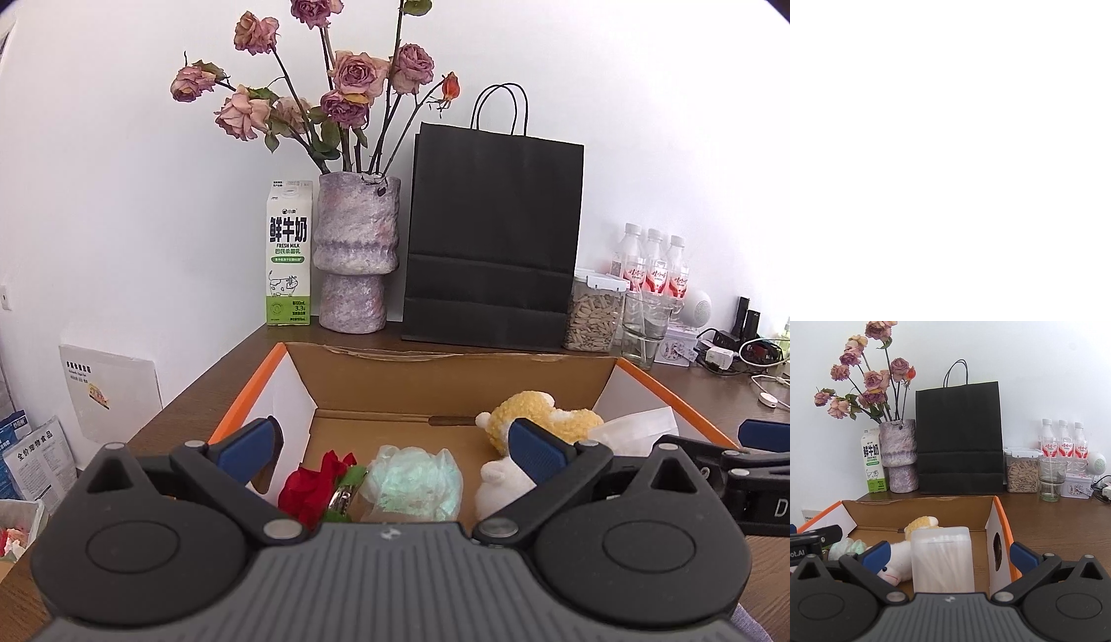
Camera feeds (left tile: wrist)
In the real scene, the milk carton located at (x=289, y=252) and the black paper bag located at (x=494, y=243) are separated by 0.309 m, point to point.
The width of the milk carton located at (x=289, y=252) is 0.071 m.
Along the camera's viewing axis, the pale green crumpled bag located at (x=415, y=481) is 0.183 m out.
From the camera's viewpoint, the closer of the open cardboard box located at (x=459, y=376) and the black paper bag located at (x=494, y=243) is the open cardboard box.
